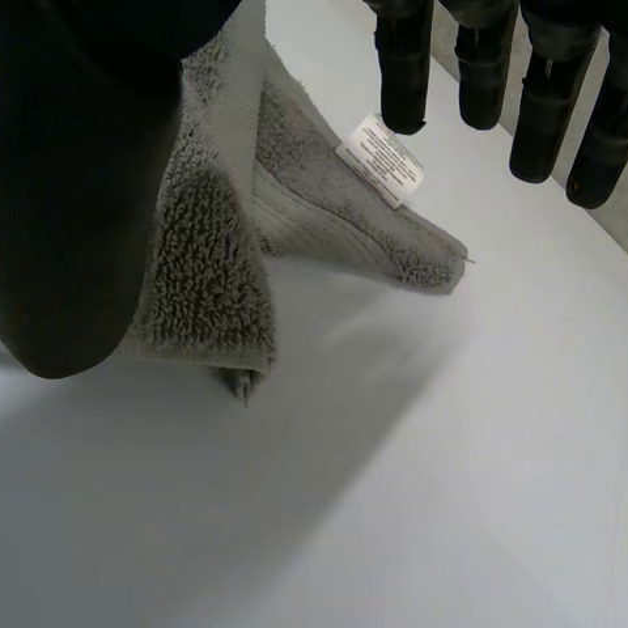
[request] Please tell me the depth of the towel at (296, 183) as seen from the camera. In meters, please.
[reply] about 0.252 meters
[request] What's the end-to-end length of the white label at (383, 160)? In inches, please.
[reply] about 1.9 inches
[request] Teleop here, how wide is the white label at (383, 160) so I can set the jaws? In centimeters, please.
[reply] about 2.8 centimeters
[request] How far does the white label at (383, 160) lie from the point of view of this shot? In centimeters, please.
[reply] about 28.6 centimeters
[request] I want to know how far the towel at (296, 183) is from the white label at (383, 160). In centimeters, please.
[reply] about 5.8 centimeters
